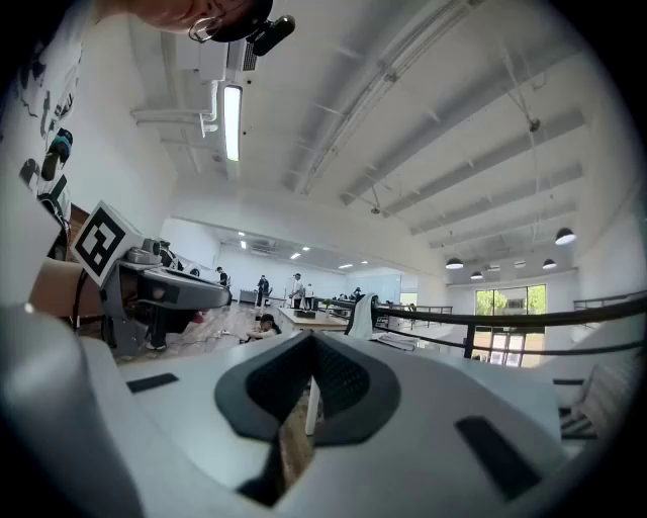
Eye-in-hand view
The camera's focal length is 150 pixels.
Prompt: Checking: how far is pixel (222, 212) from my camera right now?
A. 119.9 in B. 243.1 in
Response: A

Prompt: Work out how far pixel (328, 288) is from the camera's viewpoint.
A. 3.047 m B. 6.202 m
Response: B

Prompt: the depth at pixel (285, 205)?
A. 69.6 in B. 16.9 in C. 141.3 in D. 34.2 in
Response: C

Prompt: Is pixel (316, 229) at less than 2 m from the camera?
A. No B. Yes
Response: A

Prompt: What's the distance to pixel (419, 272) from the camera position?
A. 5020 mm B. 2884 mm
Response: A

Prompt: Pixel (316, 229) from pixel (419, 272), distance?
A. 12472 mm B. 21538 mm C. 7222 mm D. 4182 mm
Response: D

